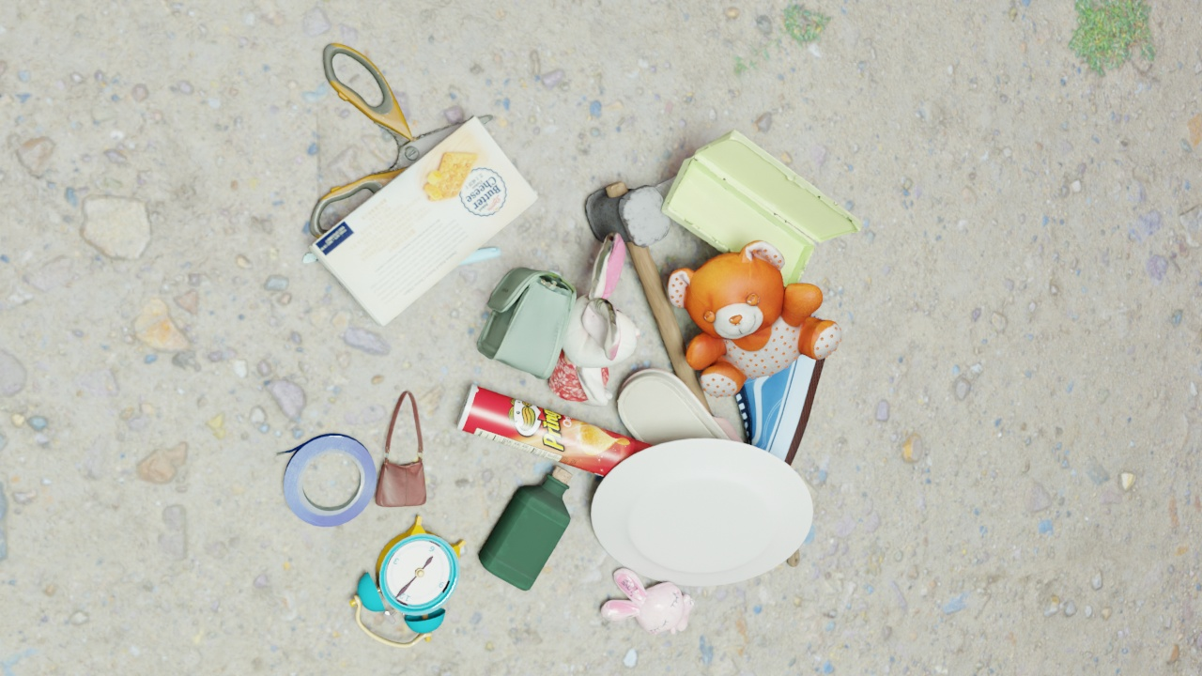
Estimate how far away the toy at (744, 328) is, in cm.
91.4
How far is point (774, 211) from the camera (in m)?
0.876
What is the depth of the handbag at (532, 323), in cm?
88.9
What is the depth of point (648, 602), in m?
0.977
